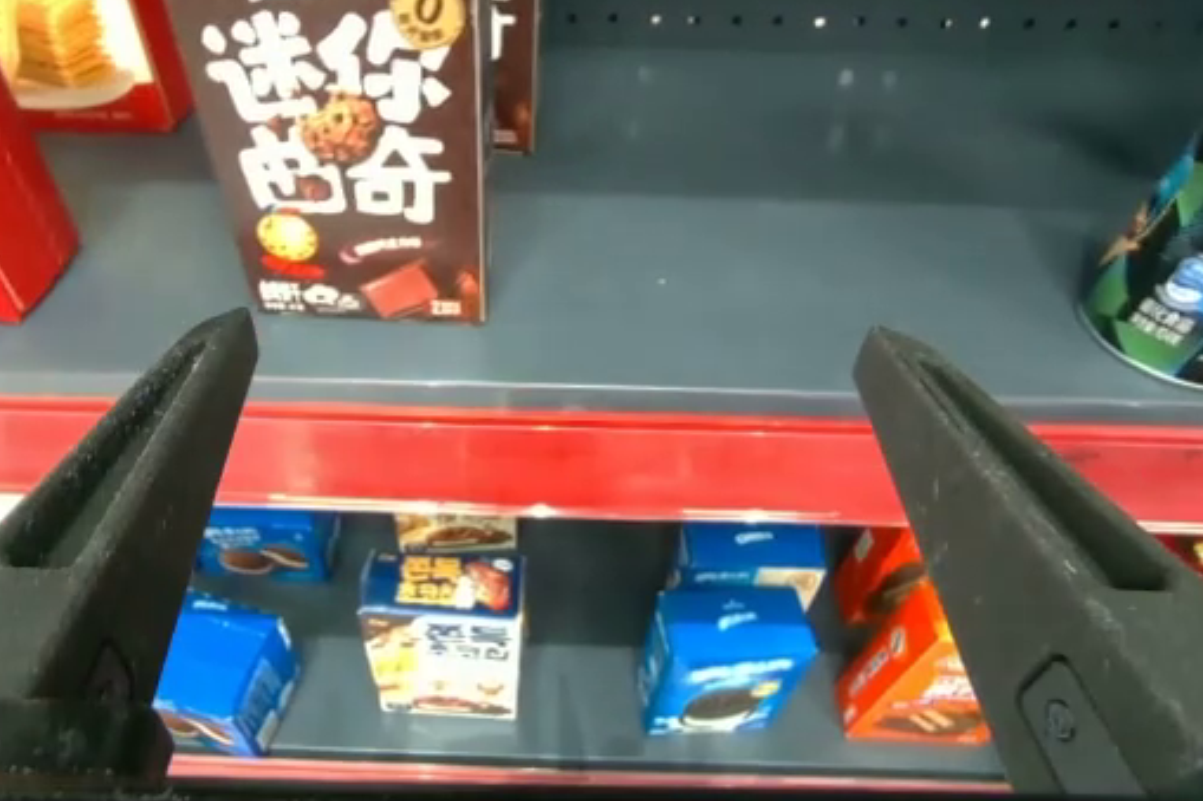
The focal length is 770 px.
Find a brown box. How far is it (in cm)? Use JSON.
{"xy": [334, 50], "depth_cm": 22.9}
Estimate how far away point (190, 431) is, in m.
0.101
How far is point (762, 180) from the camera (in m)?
0.372
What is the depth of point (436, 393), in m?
0.285
